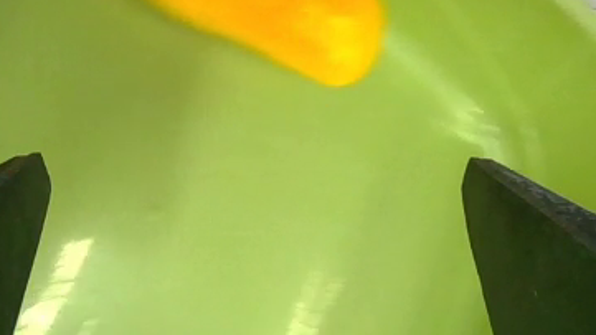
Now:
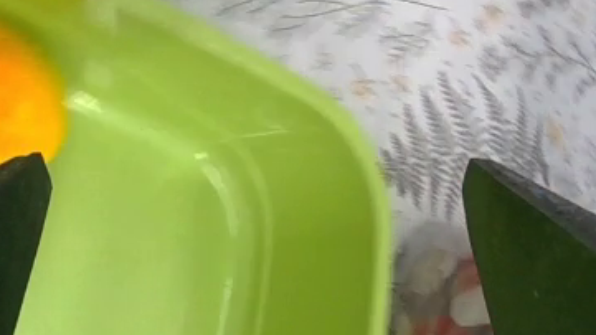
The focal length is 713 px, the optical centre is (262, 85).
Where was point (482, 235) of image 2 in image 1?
on the gripper
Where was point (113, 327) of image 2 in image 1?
[367, 264]
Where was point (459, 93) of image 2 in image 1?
out of view
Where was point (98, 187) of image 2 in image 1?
[381, 125]
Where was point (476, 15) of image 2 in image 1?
out of view
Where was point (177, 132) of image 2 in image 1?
[464, 91]
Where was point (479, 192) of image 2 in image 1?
on the gripper
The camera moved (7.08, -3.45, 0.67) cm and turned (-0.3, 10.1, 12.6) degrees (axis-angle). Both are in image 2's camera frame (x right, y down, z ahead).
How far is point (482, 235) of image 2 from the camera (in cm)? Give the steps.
Match in image 1: it moves with the camera, so can't triangulate
Depth by eye ≈ 13.7 cm
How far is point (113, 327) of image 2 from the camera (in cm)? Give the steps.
Match in image 1: (367, 264)
Lens distortion: small
Corrected for the turn = (367, 264) rotated by (0.3, -10.1, -12.6) degrees = (277, 244)
Disparity in x = 277 − 113 = 164 px
Pixels from centre = 277 − 262 = 15 px
Depth = (focal length × move right − pixels from centre × move ahead) / disparity = (713 × 7.08 − 15 × 0.67) / 164 = (5048.04 − 10.05) / 164 = 5037.99 / 164 = 30.7 cm
